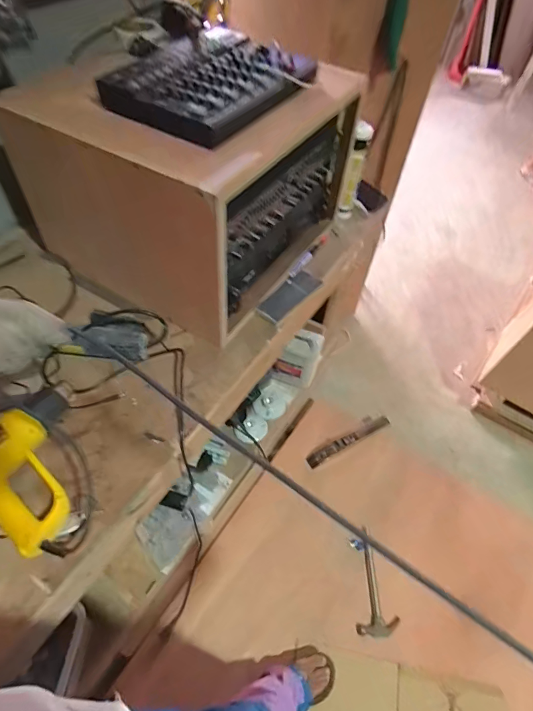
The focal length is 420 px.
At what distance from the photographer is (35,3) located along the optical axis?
964 mm

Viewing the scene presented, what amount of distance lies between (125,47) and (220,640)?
1440mm

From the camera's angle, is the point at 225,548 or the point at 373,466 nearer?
the point at 225,548

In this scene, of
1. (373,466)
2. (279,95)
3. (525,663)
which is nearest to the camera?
(279,95)

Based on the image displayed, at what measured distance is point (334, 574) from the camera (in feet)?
4.198

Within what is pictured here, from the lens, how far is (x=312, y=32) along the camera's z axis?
1.098 metres

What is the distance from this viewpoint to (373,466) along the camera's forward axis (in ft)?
4.875

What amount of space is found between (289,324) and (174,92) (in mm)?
451

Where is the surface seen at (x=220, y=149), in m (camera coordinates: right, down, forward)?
(-0.074, -0.312, 0.678)

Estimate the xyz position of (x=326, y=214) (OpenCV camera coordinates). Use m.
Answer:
(0.145, -0.339, 1.081)

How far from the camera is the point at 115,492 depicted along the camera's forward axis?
648 mm

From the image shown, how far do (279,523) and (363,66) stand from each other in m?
1.335

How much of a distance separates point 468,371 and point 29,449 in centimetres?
179.8

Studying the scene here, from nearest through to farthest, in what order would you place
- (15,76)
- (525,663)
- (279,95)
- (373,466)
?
(279,95)
(15,76)
(525,663)
(373,466)

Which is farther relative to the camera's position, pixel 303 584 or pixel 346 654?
pixel 303 584

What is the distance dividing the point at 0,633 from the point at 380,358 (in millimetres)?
1649

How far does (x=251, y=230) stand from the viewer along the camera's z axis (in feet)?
2.551

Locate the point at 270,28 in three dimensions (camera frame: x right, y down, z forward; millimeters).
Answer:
(6, -815, 1145)

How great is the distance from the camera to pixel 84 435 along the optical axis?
697 millimetres

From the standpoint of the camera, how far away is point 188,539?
1.133 metres

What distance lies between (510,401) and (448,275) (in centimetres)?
91.7

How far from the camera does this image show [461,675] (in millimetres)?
1083

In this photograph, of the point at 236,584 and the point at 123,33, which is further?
the point at 236,584
